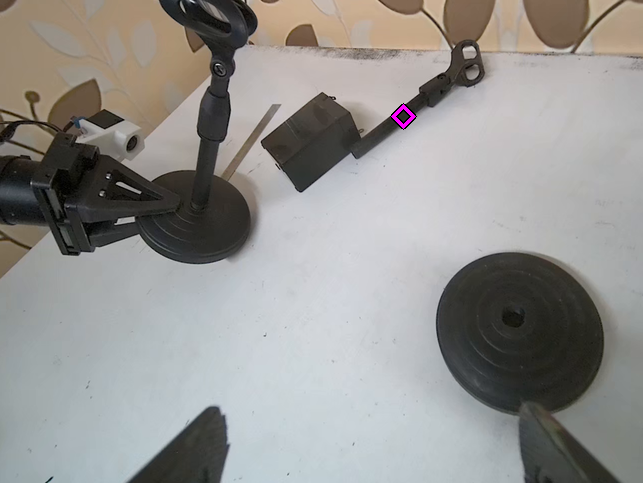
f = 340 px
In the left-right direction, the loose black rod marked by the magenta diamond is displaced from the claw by 0.04 metres to the right.
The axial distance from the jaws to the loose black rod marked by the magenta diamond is 0.36 metres.
